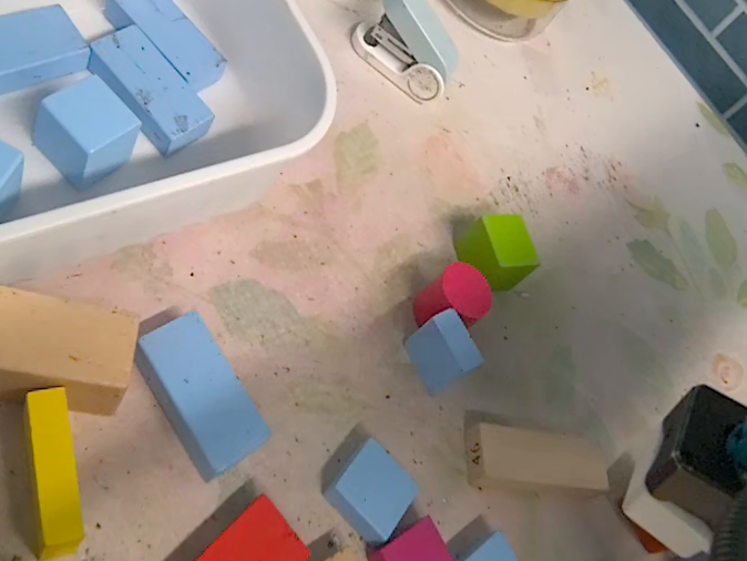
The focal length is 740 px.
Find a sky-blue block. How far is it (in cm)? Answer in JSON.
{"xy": [222, 428], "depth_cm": 29.7}
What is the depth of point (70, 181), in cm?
32.9
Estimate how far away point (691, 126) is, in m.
0.626
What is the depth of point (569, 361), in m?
0.423
